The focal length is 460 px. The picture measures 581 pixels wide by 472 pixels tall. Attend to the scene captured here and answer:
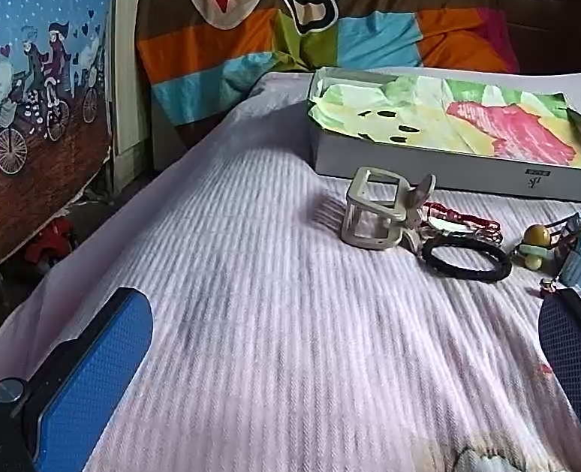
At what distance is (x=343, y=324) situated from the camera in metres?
0.202

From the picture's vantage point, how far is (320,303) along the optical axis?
0.211m

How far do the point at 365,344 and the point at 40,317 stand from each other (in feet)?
0.849

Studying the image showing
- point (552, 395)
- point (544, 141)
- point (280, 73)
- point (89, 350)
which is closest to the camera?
point (89, 350)

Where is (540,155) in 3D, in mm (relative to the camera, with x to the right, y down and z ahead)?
(265, -79, 435)

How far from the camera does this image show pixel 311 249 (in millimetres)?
249

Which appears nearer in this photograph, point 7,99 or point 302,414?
point 302,414

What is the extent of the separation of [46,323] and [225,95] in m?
1.168

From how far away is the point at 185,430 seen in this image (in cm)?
14.8

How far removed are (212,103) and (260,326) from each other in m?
1.300

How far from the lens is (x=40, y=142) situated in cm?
86.4

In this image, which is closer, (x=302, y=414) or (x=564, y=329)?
(x=564, y=329)

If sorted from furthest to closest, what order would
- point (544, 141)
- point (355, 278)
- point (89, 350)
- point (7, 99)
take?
1. point (7, 99)
2. point (544, 141)
3. point (355, 278)
4. point (89, 350)

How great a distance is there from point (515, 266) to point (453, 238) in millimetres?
45

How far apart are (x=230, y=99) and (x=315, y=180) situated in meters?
1.126

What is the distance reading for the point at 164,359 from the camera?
172mm

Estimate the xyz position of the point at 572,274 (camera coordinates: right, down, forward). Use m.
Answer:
(0.175, 0.030, 0.251)

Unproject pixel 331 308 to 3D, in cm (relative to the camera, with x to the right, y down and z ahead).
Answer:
(1.8, 3.3, 21.0)

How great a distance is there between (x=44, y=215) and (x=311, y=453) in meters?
0.982

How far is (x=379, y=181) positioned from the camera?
34.5cm

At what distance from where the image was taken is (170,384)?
6.42 inches

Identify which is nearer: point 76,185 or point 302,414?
point 302,414

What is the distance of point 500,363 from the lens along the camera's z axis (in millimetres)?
191
